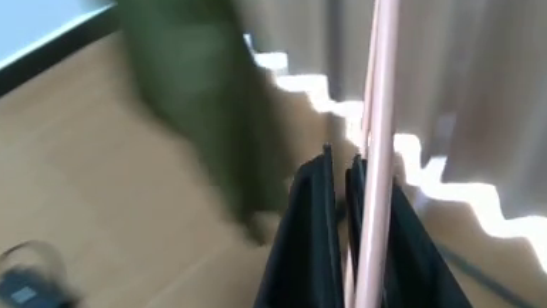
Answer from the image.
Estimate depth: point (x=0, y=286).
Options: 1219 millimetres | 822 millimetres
1219 millimetres
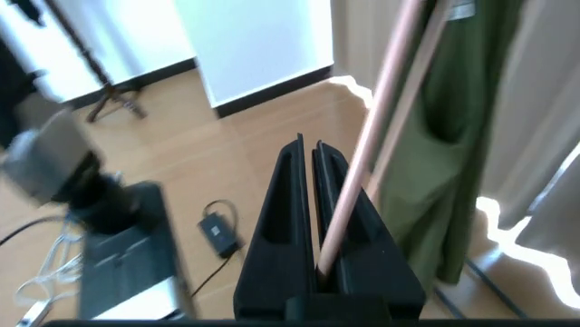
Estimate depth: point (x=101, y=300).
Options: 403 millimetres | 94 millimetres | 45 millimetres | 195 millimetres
403 millimetres
